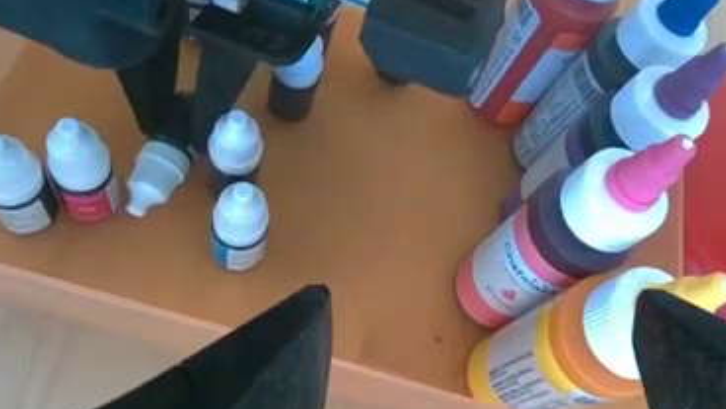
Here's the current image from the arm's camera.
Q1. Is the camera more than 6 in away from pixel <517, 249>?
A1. Yes.

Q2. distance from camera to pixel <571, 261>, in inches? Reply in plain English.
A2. The camera depth at pixel <571, 261> is 7.3 in.

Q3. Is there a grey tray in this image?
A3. No.

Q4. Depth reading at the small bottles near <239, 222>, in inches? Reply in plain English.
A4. The small bottles near <239, 222> are at a depth of 8.0 in.

